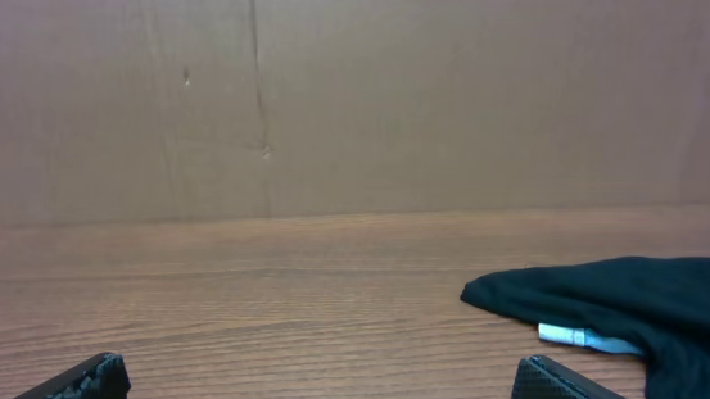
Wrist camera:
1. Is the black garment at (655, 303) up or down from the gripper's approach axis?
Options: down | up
down
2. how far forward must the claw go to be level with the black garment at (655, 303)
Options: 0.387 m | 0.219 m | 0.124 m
0.219 m
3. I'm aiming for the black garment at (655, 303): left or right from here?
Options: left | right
right
